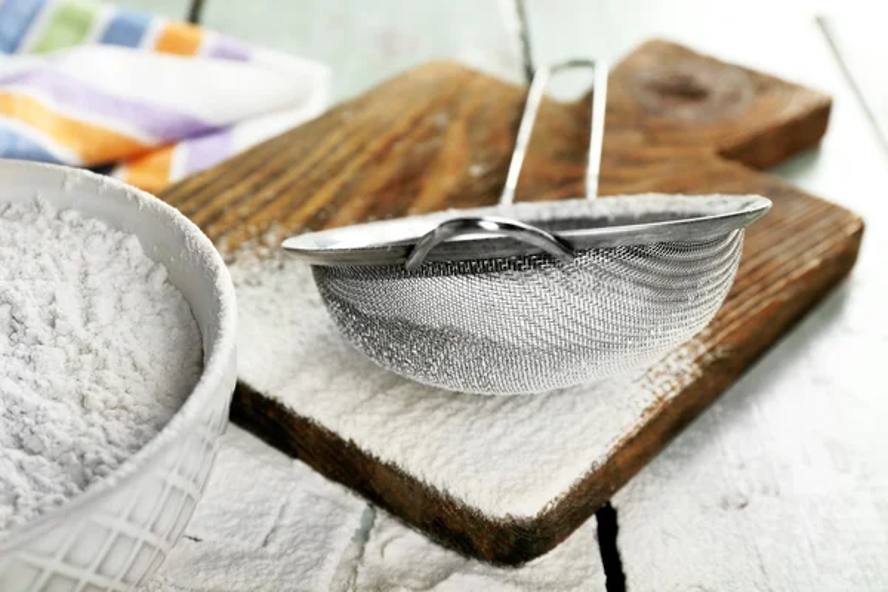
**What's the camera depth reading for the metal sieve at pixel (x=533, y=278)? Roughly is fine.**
46 cm

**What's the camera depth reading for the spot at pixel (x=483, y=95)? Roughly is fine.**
64 cm

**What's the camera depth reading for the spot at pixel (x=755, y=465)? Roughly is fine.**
49 cm

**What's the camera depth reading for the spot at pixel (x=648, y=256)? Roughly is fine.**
46 cm

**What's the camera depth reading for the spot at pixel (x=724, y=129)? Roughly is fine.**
62 cm

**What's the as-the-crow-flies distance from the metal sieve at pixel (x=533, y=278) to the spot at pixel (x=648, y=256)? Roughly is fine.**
3 cm

